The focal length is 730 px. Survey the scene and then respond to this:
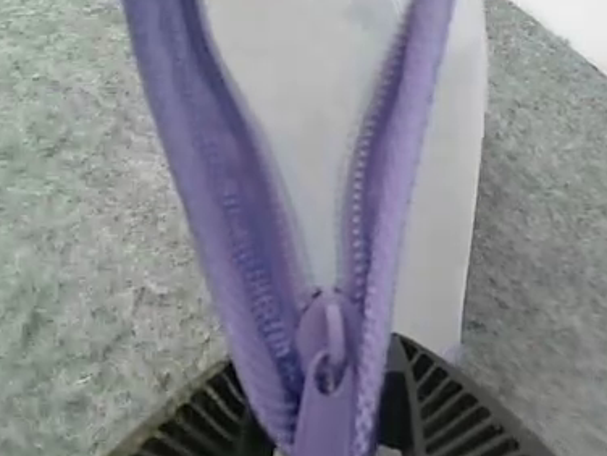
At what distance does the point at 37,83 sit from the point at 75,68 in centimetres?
1.7

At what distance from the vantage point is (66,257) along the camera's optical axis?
0.278 meters

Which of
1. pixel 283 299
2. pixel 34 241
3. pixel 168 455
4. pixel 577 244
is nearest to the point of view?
pixel 168 455

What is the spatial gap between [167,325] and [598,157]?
23.7 centimetres

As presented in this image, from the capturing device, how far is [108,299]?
27.2 cm

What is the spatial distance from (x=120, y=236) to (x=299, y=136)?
93mm

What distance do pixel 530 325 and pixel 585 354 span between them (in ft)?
0.085

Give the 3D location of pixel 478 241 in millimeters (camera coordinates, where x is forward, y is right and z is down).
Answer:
(320, 78, 6)

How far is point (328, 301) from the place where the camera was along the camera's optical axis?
121 millimetres

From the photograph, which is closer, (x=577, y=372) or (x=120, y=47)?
(x=577, y=372)

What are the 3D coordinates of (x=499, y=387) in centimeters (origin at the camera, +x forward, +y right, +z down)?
(28.1, 7.7, 6.3)

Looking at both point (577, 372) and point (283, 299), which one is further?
point (577, 372)

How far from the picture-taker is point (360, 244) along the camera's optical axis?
12.3 cm

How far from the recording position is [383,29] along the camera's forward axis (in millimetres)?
381

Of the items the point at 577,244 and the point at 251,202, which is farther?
the point at 577,244

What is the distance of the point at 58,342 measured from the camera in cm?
26.0

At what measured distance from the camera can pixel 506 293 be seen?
0.307 meters

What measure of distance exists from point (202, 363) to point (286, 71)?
15.6cm

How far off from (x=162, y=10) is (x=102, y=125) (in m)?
0.212

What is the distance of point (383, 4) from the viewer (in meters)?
0.394

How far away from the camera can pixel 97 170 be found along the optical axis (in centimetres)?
30.3

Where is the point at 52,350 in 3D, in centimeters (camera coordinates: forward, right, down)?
(25.8, -8.3, 4.1)

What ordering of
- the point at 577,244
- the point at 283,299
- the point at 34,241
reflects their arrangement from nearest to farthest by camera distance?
the point at 283,299 → the point at 34,241 → the point at 577,244
